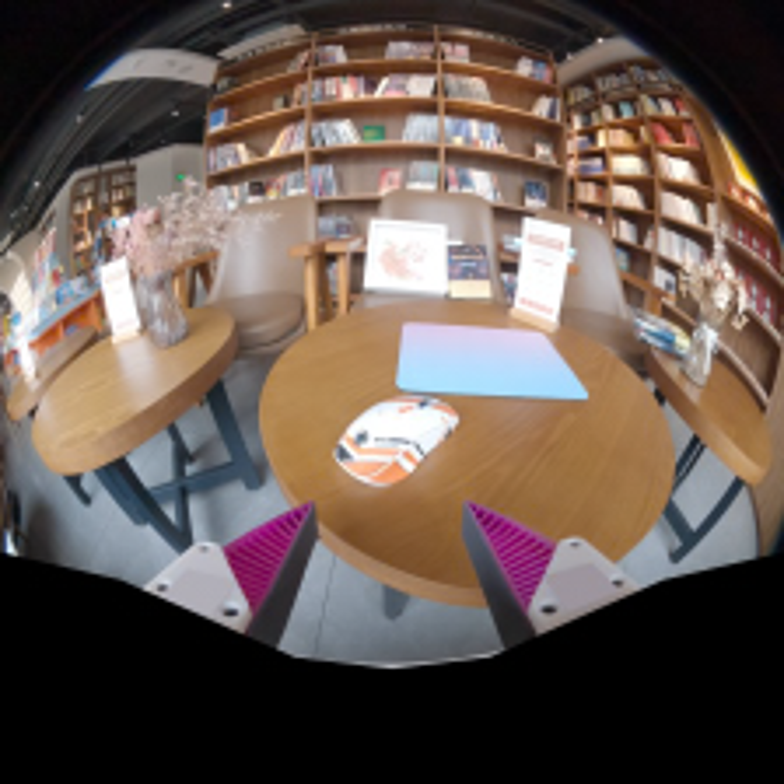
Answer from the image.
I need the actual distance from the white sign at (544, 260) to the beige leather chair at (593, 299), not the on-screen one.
approx. 790 mm

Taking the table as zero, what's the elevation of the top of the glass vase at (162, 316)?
approx. 140 mm

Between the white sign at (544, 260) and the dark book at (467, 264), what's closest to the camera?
the white sign

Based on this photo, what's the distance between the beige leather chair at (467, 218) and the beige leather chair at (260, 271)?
approx. 839 mm

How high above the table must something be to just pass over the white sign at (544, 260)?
approx. 193 mm

